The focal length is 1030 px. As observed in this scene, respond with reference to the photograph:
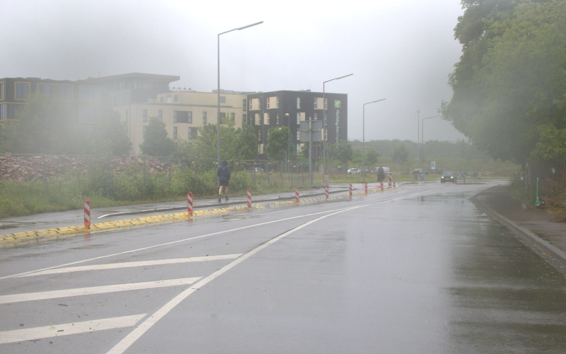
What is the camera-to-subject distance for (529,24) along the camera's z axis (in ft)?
126

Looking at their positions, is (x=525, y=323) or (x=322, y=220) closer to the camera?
(x=525, y=323)

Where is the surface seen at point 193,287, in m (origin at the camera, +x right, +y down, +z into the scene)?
(-1.11, 1.38, 12.80)

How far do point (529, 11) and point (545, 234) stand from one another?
2209 centimetres

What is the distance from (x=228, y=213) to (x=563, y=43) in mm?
13838

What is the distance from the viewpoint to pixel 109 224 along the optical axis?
2472 cm

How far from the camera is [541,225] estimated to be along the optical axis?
26.4 meters

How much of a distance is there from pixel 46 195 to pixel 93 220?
1177 centimetres

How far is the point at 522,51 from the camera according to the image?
38.2 metres

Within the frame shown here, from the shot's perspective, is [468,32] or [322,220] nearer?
[322,220]

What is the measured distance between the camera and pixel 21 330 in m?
9.20

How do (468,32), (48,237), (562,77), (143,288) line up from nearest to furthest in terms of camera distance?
(143,288), (48,237), (562,77), (468,32)

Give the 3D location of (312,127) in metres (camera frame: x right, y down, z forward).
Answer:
(2.12, -3.53, 73.86)

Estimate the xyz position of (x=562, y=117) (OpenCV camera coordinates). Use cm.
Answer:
(1046, -219, 3843)

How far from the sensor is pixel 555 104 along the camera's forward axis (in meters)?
38.6

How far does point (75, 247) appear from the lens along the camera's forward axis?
80.7 feet

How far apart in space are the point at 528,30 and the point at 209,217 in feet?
47.6

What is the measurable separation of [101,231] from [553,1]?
90.1ft

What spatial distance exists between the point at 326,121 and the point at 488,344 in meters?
64.8

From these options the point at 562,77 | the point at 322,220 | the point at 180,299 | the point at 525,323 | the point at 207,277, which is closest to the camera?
the point at 525,323

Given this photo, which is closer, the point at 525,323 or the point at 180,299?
the point at 525,323

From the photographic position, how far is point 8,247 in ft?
62.2

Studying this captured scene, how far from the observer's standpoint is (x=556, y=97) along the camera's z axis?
125ft
